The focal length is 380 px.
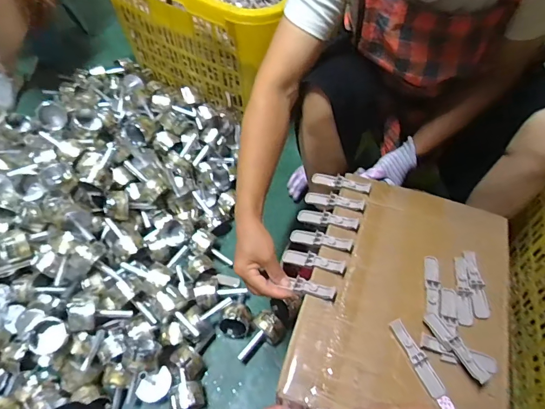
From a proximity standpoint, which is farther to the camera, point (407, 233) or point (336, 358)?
point (407, 233)

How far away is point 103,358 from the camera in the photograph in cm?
74.2

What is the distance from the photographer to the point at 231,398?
2.459ft

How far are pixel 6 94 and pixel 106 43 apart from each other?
13.22 inches

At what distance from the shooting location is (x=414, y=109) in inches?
27.89

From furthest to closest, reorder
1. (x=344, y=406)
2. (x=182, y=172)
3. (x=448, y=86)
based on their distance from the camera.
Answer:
(x=182, y=172) → (x=448, y=86) → (x=344, y=406)

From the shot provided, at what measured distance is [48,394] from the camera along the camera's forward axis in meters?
0.71

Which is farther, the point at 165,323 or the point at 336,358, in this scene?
the point at 165,323

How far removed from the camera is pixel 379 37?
1.952 feet

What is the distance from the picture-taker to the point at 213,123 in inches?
40.40

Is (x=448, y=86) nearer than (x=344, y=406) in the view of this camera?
No

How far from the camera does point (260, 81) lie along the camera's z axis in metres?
0.58

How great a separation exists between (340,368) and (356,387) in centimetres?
2.8

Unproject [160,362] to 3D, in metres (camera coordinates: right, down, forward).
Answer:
(-0.211, 0.300, 0.742)

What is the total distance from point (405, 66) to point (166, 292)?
0.59m

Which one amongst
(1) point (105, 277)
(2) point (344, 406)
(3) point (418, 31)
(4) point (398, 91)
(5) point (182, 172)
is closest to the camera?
(2) point (344, 406)

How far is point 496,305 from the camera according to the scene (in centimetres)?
53.2

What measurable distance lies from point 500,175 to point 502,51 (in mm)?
226

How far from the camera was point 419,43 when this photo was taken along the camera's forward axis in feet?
1.92

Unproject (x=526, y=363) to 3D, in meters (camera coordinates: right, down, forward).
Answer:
(0.497, 0.311, 0.723)

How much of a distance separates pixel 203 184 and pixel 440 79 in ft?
1.88

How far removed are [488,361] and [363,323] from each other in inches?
6.39

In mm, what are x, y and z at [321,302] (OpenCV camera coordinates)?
(69, 137, 534)
